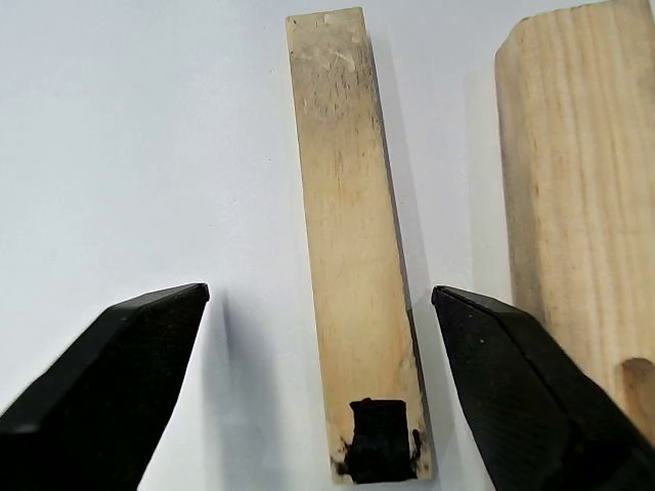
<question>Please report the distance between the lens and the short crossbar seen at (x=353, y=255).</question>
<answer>0.097 m</answer>
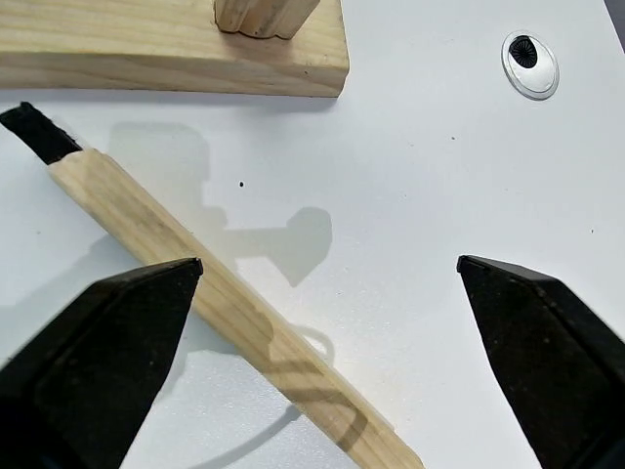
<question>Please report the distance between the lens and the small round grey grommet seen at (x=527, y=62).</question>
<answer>0.239 m</answer>
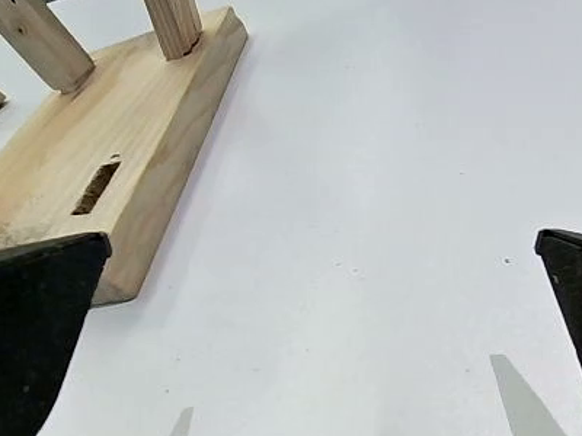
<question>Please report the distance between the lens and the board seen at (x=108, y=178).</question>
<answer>0.240 m</answer>
